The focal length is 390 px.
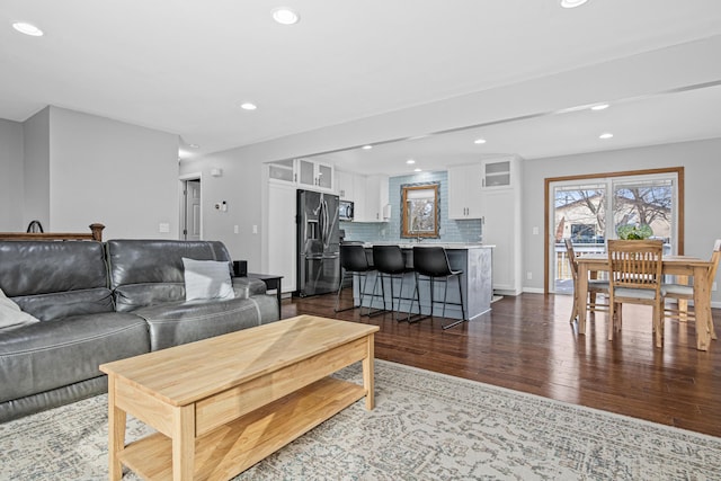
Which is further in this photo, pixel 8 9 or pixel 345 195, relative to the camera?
pixel 345 195

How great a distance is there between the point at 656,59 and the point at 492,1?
4.91 ft

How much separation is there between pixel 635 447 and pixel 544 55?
2.69 m

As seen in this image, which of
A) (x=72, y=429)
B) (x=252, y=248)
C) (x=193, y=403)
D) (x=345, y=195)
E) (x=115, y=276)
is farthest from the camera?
(x=345, y=195)

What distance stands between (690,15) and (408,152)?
3.99 meters

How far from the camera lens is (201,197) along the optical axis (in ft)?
21.7

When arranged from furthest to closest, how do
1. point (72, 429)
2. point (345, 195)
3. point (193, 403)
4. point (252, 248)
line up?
point (345, 195)
point (252, 248)
point (72, 429)
point (193, 403)

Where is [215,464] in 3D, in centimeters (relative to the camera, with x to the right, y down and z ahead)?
(-55, 85, 147)

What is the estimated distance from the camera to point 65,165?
13.9 feet

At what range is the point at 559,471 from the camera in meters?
1.58

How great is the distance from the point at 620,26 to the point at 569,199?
14.5 feet

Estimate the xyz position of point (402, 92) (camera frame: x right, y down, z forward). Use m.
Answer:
(0.41, -1.44, 3.77)

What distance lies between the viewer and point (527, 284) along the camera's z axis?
6.84 metres

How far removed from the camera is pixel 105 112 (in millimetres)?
4391

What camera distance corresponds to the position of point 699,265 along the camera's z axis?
3393 mm

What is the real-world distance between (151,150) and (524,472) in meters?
5.30

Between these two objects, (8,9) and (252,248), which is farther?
(252,248)

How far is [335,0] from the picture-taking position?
2.37m

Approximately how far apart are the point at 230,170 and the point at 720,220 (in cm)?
716

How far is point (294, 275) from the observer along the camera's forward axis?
616cm

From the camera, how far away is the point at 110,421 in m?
1.52

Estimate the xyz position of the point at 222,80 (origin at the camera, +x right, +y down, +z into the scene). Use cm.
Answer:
(-127, -148, 356)

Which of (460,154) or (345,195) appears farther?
(345,195)
